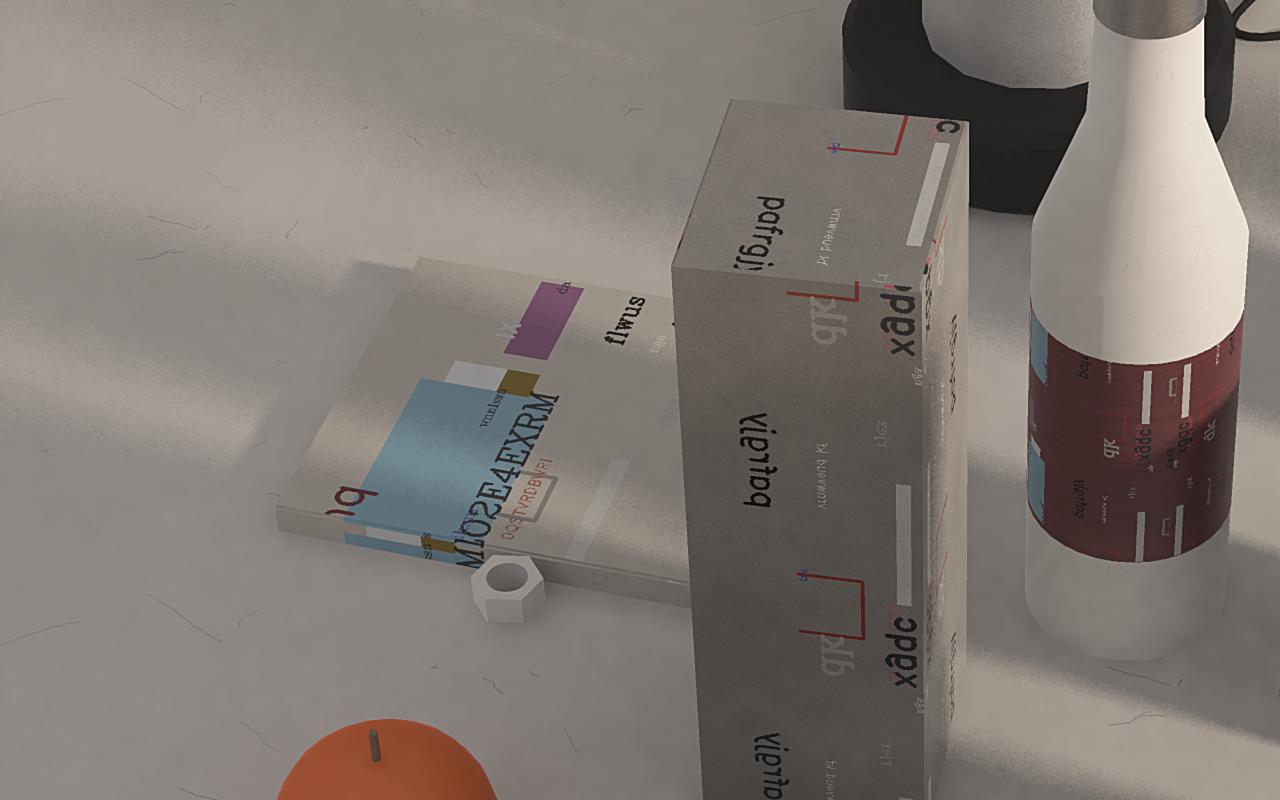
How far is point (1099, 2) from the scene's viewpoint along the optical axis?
3.279 ft

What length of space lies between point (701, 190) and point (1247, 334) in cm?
31.8

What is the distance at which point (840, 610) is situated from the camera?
101.9cm

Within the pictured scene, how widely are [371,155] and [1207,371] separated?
1.249ft

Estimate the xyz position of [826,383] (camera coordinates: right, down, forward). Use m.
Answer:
(0.048, -0.004, 0.968)

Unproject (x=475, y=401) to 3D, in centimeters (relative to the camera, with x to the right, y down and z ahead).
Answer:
(-5.3, 0.0, 121.3)

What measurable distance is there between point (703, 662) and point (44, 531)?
254mm

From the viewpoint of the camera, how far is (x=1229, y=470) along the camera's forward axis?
1097mm

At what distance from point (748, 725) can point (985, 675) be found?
3.85 inches

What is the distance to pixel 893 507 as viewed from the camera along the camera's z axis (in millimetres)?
990

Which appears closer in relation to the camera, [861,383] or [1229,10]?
[861,383]

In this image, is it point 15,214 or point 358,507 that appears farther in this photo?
point 15,214

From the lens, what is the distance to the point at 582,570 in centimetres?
115.5

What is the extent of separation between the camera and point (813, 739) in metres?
1.055

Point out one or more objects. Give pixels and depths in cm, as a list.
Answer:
- nut [506,577]: 115.9 cm

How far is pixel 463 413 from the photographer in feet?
3.966

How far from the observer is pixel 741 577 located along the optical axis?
3.346 ft

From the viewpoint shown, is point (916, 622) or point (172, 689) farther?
point (172, 689)
